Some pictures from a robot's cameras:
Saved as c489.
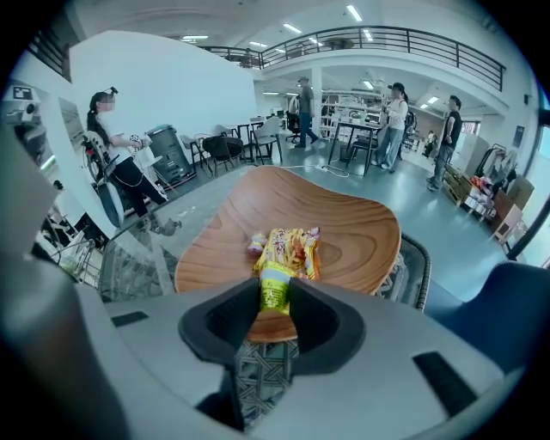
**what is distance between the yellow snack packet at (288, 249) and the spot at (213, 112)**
11.4 ft.

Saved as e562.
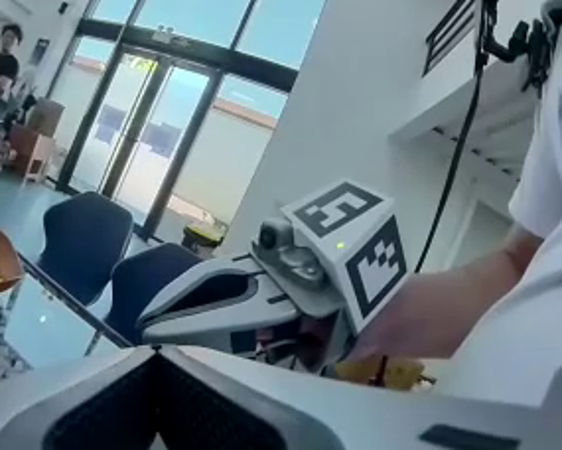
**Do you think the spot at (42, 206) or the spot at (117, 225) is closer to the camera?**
The spot at (117, 225).

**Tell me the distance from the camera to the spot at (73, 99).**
10.8 ft.

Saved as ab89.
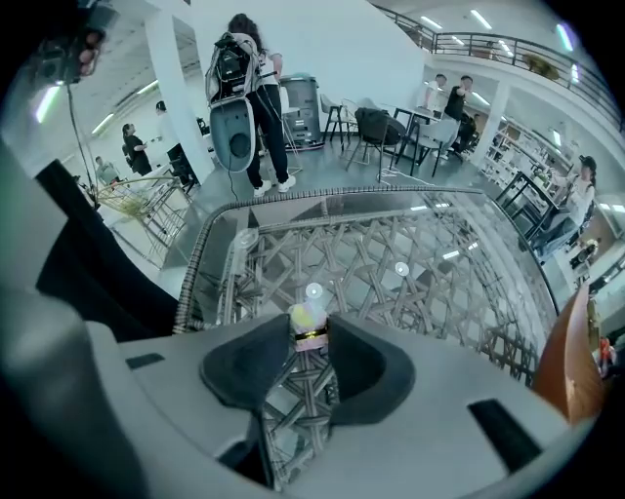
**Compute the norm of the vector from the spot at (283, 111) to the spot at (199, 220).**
4.2 ft.

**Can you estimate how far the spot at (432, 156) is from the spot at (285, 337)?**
10.5 ft.

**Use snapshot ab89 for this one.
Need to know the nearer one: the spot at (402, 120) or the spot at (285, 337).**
The spot at (285, 337).

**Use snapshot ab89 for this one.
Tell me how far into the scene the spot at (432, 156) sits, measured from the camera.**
6.1 ft.

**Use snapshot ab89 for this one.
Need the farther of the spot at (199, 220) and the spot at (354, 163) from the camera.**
The spot at (354, 163).

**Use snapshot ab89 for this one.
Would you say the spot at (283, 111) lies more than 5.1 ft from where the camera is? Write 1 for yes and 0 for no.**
0

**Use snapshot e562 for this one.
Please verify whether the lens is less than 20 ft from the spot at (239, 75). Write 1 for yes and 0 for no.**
1

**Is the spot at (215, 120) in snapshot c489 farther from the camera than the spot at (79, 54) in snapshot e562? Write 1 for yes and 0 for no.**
0

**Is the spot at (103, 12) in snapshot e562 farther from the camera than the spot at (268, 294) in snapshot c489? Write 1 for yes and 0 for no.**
1

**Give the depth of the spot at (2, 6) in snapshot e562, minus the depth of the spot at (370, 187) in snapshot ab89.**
6.9 ft.

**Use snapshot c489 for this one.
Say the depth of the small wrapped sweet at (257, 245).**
0.6 ft.

